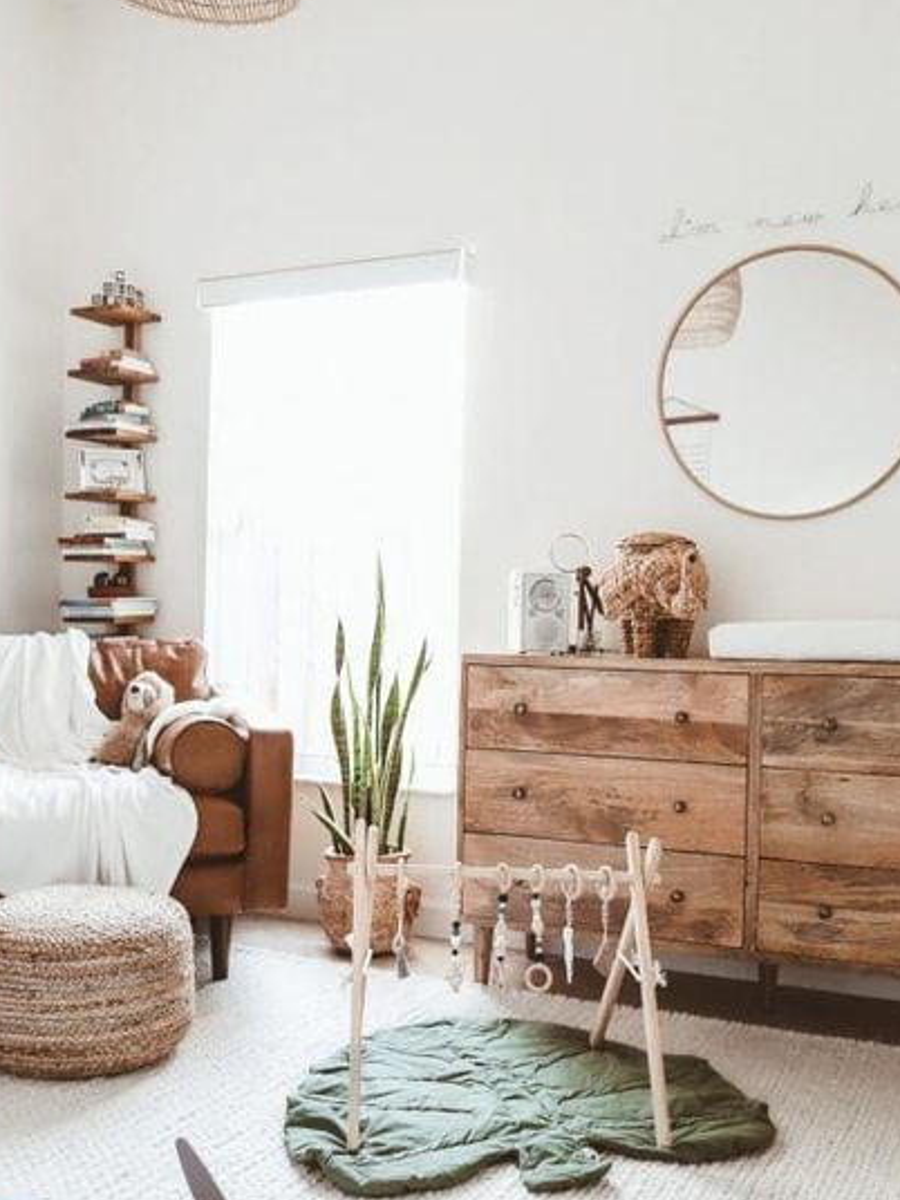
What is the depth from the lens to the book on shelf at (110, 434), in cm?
408.2
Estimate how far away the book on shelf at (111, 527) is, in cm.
407.8
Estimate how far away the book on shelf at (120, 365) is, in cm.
407.8
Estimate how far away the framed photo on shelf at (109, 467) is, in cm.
411.3
